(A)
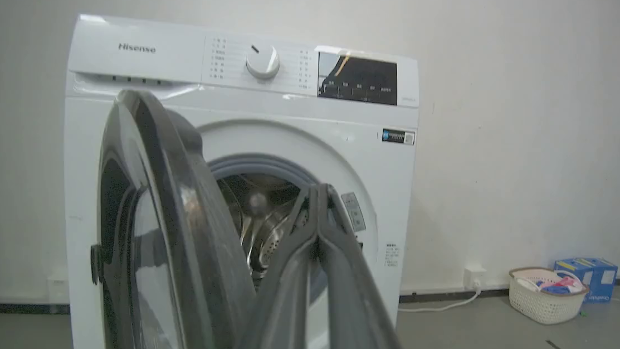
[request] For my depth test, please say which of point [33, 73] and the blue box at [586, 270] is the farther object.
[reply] the blue box at [586, 270]
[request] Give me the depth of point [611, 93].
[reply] roughly 119.0 cm
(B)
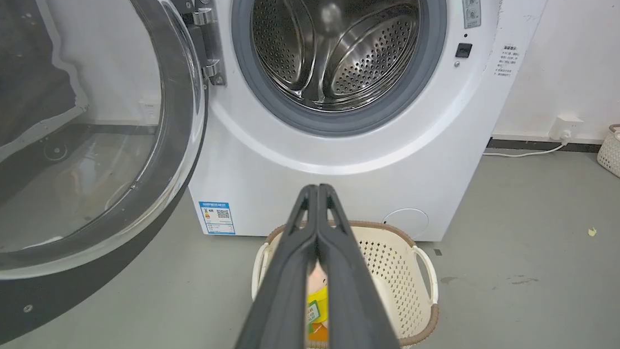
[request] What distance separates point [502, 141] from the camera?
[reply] roughly 108.9 cm
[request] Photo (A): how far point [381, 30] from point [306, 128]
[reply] roughly 75.2 cm
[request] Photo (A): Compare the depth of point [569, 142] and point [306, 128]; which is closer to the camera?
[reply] point [306, 128]
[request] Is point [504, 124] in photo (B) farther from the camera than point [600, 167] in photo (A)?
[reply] no
